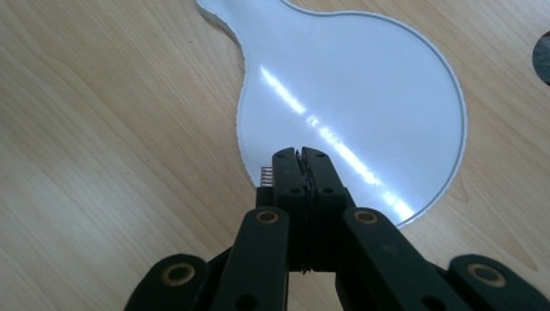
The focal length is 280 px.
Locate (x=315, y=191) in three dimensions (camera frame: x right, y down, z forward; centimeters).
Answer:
(1.2, 1.1, 8.5)

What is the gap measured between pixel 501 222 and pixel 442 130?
3.31 inches

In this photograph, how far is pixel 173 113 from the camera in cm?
22.6

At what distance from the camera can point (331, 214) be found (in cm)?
8.2

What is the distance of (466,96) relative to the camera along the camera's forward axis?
0.218 meters

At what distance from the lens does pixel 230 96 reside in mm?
225

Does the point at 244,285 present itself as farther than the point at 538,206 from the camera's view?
No

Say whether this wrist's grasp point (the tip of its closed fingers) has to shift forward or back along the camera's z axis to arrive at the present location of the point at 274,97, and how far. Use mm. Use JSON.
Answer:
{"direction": "forward", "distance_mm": 103}

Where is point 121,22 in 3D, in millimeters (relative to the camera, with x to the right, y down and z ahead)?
(-126, -109, 230)

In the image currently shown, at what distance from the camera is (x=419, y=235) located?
0.216m

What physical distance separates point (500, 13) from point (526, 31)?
2.4 centimetres

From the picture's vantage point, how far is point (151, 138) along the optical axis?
22.6 cm

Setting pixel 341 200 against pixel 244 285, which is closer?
pixel 244 285

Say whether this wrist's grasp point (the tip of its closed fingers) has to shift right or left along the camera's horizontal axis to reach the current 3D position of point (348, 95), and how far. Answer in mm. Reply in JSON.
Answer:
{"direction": "right", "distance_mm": 48}

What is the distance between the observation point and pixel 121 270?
22.3 cm

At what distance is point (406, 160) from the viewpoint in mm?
212

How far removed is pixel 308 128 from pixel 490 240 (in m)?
0.164

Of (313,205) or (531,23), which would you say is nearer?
(313,205)

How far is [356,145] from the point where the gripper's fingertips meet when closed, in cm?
11.5

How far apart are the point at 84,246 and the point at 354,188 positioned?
0.218 meters

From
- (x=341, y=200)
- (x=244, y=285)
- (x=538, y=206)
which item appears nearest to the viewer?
(x=244, y=285)

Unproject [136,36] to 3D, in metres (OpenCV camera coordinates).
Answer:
(-0.112, -0.097, 0.229)

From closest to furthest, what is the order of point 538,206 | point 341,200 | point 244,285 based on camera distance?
point 244,285 → point 341,200 → point 538,206

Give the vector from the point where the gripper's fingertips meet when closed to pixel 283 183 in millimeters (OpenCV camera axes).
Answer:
(-6, 2, -23)

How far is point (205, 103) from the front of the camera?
0.739ft

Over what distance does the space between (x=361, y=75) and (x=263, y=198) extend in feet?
0.530

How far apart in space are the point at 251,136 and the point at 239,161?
0.023m
